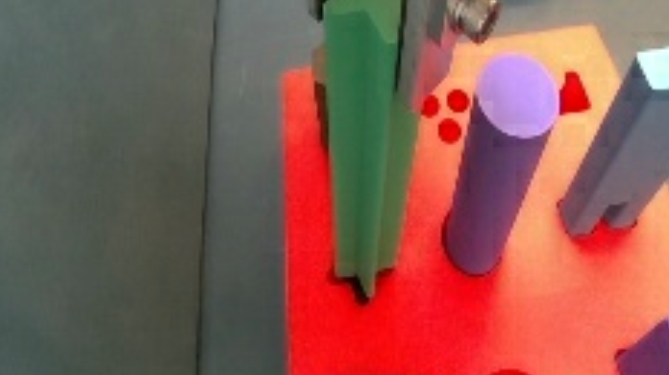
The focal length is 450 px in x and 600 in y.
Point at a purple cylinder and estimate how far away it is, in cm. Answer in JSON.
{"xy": [517, 102], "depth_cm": 17.7}
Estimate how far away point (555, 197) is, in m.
0.27
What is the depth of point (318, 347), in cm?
23.9
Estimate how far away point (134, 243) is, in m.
0.28
